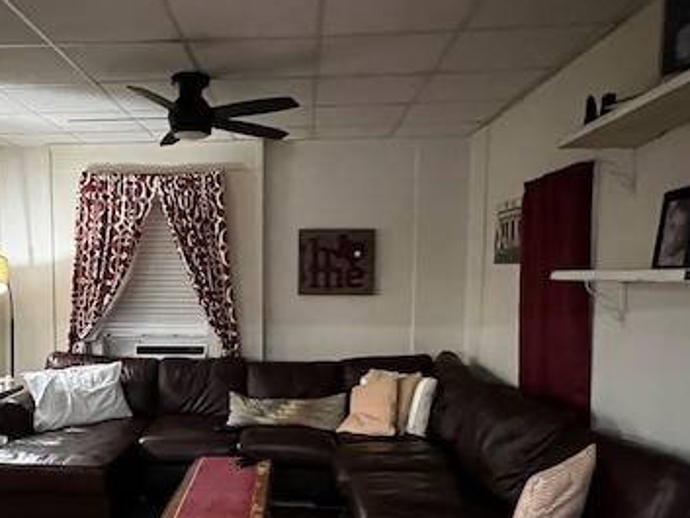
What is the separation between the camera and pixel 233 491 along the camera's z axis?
2.87 metres

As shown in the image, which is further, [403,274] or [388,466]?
[403,274]

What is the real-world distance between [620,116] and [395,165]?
2867 millimetres

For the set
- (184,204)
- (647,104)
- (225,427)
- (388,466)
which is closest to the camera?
(647,104)

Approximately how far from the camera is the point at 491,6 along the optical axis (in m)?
2.69

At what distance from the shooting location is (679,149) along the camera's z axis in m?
2.54

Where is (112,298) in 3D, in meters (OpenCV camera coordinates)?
(-1.86, 0.31, 4.83)

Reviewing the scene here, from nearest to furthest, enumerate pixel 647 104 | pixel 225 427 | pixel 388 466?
pixel 647 104
pixel 388 466
pixel 225 427

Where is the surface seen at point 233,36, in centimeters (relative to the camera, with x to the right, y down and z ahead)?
(-50, -96, 284)

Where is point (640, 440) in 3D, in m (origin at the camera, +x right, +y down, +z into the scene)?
(1.15, 0.73, 2.65)

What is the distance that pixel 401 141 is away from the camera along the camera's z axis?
513cm

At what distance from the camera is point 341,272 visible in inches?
199

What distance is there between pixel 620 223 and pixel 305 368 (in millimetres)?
2341

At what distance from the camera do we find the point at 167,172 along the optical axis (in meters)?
4.96

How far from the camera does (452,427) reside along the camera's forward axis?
3.64 meters

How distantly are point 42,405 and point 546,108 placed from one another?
3.51 metres

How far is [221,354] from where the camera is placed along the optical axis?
192 inches

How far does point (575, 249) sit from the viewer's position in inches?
127

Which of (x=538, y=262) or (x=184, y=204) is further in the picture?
(x=184, y=204)

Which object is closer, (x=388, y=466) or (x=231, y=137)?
(x=388, y=466)

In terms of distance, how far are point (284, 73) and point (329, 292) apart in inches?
82.5

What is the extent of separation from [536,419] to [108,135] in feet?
11.5

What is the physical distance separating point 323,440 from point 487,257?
5.89ft
